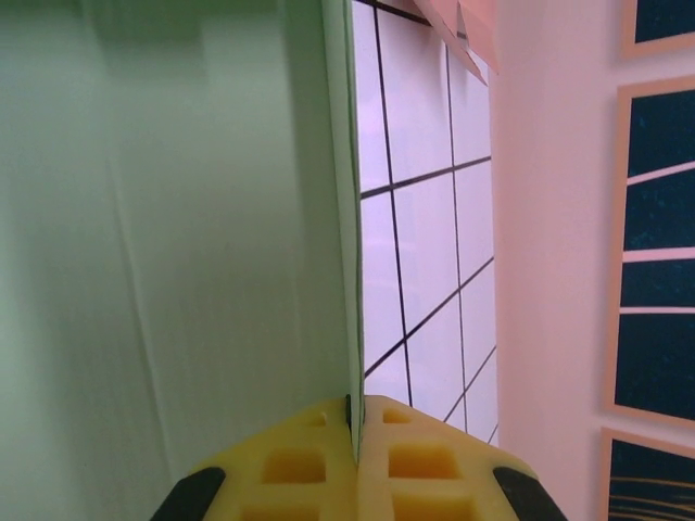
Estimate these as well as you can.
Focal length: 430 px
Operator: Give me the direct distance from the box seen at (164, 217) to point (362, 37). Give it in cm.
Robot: approx. 14.8 centimetres
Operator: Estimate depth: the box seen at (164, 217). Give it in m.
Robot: approx. 0.144 metres
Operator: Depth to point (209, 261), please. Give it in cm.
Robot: approx. 15.6 centimetres
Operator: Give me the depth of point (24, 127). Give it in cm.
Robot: approx. 10.6 centimetres
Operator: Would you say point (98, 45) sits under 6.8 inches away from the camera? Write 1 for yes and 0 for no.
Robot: 1
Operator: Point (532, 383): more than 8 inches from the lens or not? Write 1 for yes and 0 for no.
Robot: 1
